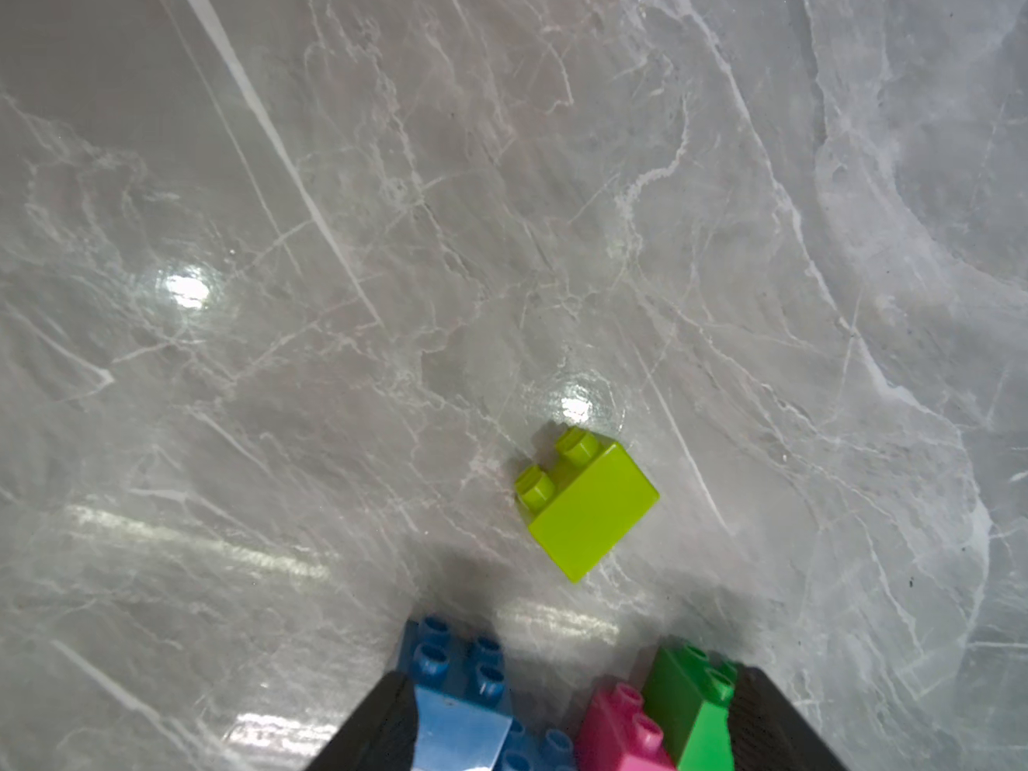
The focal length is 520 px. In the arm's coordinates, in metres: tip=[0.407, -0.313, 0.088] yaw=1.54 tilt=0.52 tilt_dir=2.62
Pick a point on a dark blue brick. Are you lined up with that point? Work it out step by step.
Dark blue brick: pixel (462, 670)
Spot straight below the gripper: (519, 572)
Error right in the image ~ -0.018 m
Error up in the image ~ -0.019 m
Image right, in the arm's axes = (cos(yaw), sin(yaw)) = (cos(1.54), sin(1.54)) = (0.031, 1.000)
Image up, in the arm's axes = (-sin(yaw), cos(yaw)) = (-1.000, 0.031)
Move = error right * image right + error up * image up = -0.018 * (0.031, 1.000) + (-0.019) * (-1.000, 0.031) = (0.018, -0.019) m
Target = tip + move = (0.407, -0.313) + (0.018, -0.019) = (0.425, -0.332) m
Length of the move = sqrt(0.018**2 + (-0.019)**2) = 0.026 m
Lined up (within 0.02 m)? 0.026 >= 0.02, so no
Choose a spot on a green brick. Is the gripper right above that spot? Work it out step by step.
Green brick: pixel (695, 711)
Spot straight below the gripper: (519, 572)
Error right in the image ~ 0.045 m
Error up in the image ~ -0.032 m
Image right, in the arm's axes = (cos(yaw), sin(yaw)) = (cos(1.54), sin(1.54)) = (0.031, 1.000)
Image up, in the arm's axes = (-sin(yaw), cos(yaw)) = (-1.000, 0.031)
Move = error right * image right + error up * image up = 0.045 * (0.031, 1.000) + (-0.032) * (-1.000, 0.031) = (0.033, 0.044) m
Target = tip + move = (0.407, -0.313) + (0.033, 0.044) = (0.440, -0.269) m
Length of the move = sqrt(0.033**2 + 0.044**2) = 0.055 m
Lined up (within 0.02 m)? 0.055 >= 0.02, so no
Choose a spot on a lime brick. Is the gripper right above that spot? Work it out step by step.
Lime brick: pixel (588, 506)
Spot straight below the gripper: (519, 572)
Error right in the image ~ 0.013 m
Error up in the image ~ 0.025 m
Image right, in the arm's axes = (cos(yaw), sin(yaw)) = (cos(1.54), sin(1.54)) = (0.031, 1.000)
Image up, in the arm's axes = (-sin(yaw), cos(yaw)) = (-1.000, 0.031)
Move = error right * image right + error up * image up = 0.013 * (0.031, 1.000) + 0.025 * (-1.000, 0.031) = (-0.025, 0.014) m
Target = tip + move = (0.407, -0.313) + (-0.025, 0.014) = (0.382, -0.299) m
Length of the move = sqrt((-0.025)**2 + 0.014**2) = 0.029 m
Lined up (within 0.02 m)? 0.029 >= 0.02, so no
